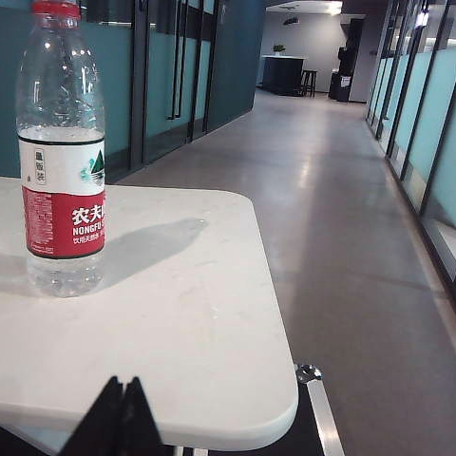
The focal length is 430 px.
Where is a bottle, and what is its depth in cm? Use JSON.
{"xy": [60, 100], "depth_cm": 29.9}
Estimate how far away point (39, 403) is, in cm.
25.3
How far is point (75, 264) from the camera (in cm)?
34.4
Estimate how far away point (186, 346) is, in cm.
31.0
